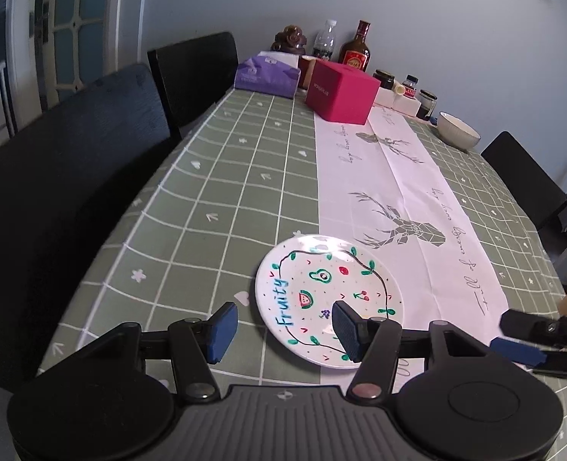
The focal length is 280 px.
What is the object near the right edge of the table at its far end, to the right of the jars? A pale bowl
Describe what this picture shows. A robot gripper is in front of a dining table laid with a checked cloth, a pale runner with deer drawings and a decorated plate, with bottles, jars and boxes at the far end.
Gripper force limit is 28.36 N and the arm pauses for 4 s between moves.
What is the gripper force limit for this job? 28.36 N
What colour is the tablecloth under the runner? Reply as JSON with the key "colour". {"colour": "green"}
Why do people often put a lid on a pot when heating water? A lid keeps heat and steam in, so the water boils sooner.
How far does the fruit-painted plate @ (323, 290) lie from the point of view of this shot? 0.265 m.
